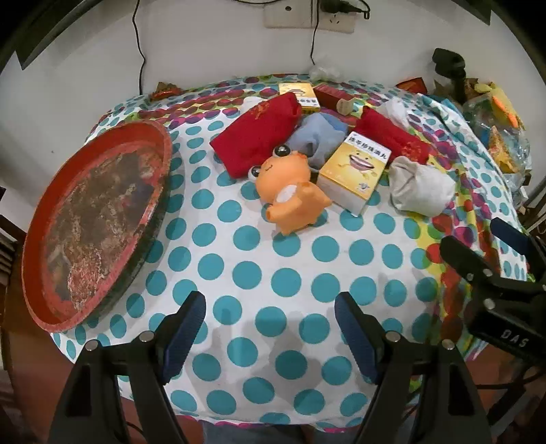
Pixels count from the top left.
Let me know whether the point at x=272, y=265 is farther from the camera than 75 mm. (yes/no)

Yes.

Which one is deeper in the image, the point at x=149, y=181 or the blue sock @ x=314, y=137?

The point at x=149, y=181.

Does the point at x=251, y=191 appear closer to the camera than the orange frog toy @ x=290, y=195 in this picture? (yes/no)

No.

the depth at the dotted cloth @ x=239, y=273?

17.3 cm.

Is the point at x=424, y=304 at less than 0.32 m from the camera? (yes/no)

Yes.

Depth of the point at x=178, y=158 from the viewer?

24.2 cm.

